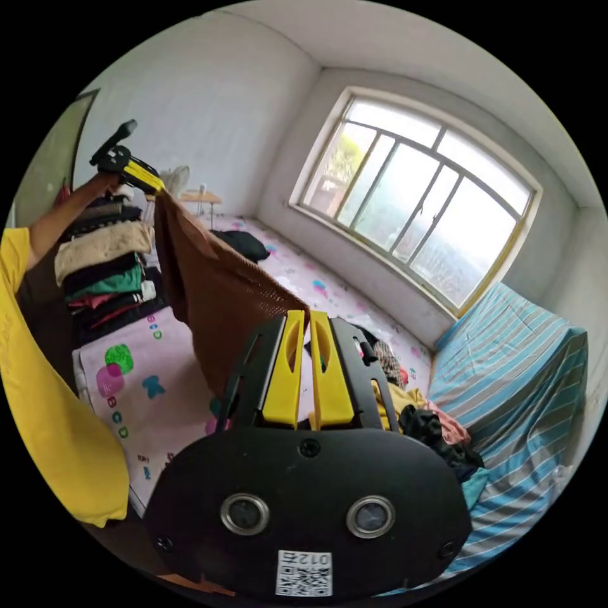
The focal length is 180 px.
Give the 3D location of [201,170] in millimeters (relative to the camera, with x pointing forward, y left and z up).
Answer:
(1672, 1361, 1845)

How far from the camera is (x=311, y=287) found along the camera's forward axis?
6.262 feet

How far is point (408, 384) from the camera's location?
4.487ft

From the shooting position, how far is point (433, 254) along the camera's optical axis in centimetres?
189.2

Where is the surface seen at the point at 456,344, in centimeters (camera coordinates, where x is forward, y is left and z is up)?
(145.4, -162.9, -36.5)

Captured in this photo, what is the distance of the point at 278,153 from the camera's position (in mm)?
2204

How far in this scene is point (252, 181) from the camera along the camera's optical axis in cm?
236.0

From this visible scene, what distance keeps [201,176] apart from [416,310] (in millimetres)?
3369

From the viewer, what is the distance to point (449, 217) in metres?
1.606

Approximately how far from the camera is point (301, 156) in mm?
2077

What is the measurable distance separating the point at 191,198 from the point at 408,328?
3.036m

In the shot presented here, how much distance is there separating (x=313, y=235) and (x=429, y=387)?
243.7cm

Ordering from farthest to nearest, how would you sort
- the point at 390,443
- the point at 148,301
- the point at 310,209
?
the point at 310,209 > the point at 148,301 > the point at 390,443

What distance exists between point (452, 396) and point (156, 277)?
8.015ft

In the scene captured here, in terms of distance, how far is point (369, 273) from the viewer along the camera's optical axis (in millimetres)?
2234

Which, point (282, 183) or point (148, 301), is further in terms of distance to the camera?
point (282, 183)

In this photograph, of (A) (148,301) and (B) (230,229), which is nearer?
(A) (148,301)

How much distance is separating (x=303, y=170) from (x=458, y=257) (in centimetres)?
252.3

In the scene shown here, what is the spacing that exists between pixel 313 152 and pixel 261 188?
41.72 inches

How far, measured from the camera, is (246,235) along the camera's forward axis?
72.27 inches

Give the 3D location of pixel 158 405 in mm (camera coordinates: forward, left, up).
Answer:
(565, 664, -433)

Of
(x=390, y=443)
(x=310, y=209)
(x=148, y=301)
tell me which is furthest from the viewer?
(x=310, y=209)

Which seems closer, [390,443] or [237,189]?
[390,443]
